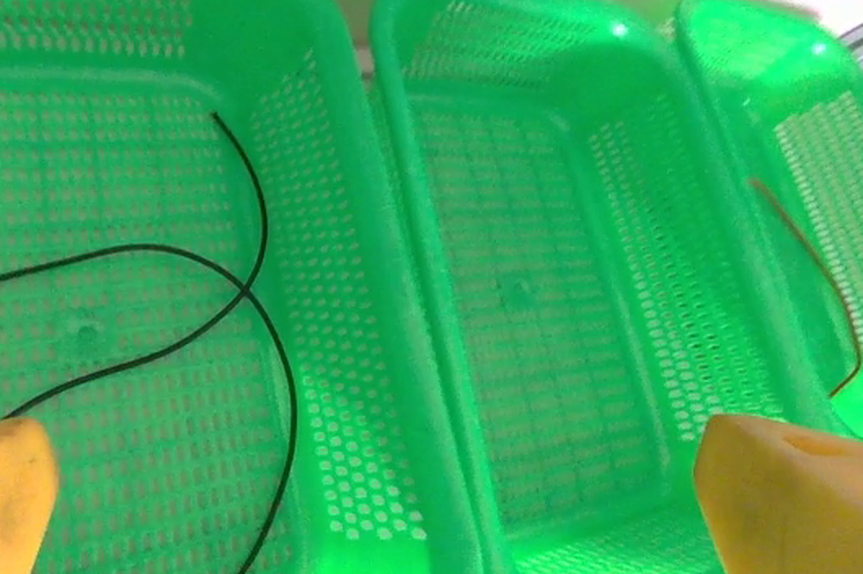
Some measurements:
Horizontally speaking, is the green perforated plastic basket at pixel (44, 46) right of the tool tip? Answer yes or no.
no
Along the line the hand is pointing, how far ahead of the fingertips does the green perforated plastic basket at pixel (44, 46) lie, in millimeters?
278 mm
